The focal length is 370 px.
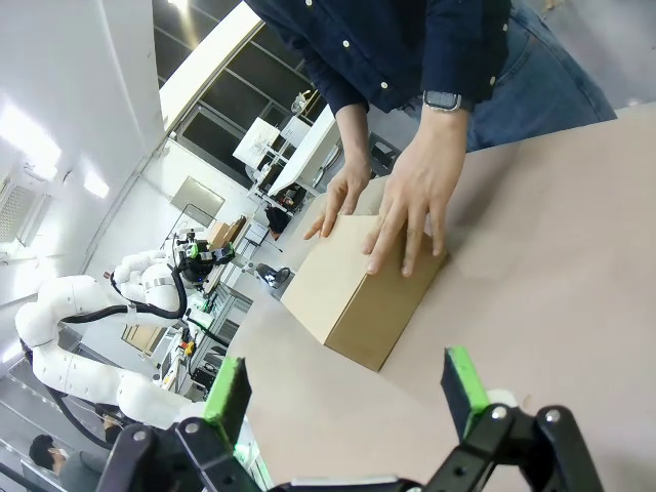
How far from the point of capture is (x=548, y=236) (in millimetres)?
330

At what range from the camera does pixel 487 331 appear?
0.339 meters

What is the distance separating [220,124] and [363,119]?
20.352 feet

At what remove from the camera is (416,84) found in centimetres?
58.5

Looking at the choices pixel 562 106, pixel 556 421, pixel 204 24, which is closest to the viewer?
pixel 556 421

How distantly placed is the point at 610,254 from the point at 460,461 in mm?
279

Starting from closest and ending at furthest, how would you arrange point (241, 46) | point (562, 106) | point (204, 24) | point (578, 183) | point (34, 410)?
point (578, 183) → point (562, 106) → point (34, 410) → point (204, 24) → point (241, 46)

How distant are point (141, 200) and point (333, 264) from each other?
6.129 metres

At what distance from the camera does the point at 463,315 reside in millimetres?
379

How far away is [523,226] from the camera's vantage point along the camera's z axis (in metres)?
0.369

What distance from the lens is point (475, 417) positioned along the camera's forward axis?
98 millimetres

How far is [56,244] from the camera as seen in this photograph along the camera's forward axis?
3624 millimetres

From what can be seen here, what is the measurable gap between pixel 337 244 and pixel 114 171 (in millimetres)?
4948

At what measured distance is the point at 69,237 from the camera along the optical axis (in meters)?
3.942

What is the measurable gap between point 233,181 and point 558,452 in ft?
21.545

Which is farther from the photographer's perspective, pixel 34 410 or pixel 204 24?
pixel 204 24

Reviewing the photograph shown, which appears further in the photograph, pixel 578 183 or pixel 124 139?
pixel 124 139

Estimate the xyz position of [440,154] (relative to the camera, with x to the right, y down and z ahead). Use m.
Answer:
(0.124, -0.110, 0.385)

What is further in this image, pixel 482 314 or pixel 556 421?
pixel 482 314

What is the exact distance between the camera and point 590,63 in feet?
4.784

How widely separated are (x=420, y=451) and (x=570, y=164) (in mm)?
344

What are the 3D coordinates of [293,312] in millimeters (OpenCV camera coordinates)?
(-52, 88, 558)

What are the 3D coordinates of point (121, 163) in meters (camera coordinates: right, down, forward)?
(-2.857, -1.262, 4.483)
